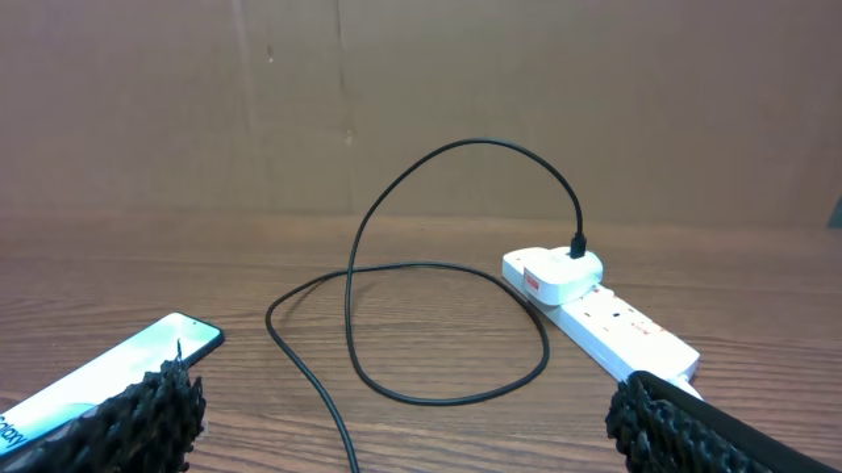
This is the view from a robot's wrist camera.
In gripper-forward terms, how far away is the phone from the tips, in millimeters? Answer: 187
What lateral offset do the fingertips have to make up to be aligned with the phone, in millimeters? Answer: left by 255
